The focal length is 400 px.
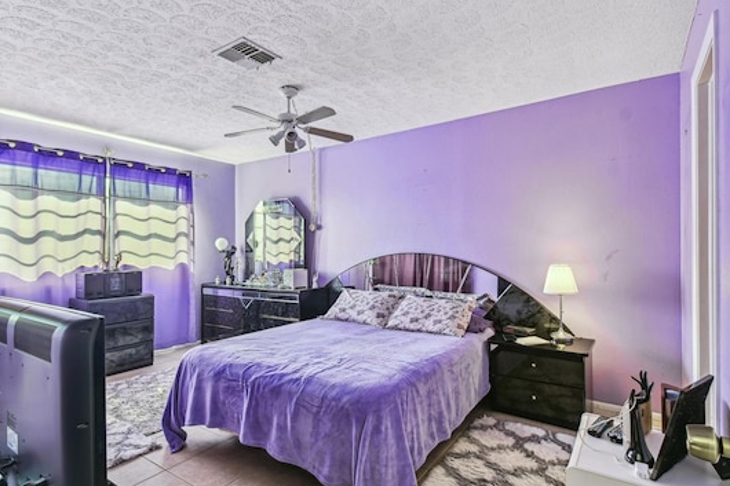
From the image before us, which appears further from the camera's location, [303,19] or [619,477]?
[303,19]

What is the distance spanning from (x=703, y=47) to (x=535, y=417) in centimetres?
252

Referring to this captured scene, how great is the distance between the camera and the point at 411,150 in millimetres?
4223

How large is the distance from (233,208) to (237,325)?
6.04 ft

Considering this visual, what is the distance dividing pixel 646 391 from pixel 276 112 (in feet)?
11.1

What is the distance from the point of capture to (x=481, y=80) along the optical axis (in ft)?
9.99

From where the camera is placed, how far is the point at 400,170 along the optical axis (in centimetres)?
430

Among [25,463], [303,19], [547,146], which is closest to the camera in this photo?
[25,463]

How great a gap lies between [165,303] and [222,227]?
1282 mm

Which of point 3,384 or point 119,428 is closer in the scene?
point 3,384

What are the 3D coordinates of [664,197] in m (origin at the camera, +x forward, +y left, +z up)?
(2.97, -2.21, 0.33)

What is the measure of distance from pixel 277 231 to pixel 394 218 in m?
1.71

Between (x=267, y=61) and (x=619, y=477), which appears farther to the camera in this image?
(x=267, y=61)

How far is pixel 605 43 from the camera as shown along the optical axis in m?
2.54

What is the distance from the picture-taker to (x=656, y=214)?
3006 millimetres

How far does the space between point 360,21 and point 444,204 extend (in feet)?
6.85

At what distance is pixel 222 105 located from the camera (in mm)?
3542

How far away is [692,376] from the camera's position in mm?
2377

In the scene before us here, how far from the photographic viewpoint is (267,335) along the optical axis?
312cm

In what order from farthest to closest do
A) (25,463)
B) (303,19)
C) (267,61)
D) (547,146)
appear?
(547,146) → (267,61) → (303,19) → (25,463)

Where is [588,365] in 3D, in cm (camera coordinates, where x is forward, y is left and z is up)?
(296, -165, -91)

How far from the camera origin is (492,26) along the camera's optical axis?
2322 mm

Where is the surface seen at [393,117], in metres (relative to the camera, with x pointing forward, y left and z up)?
(3.86, -0.27, 1.20)
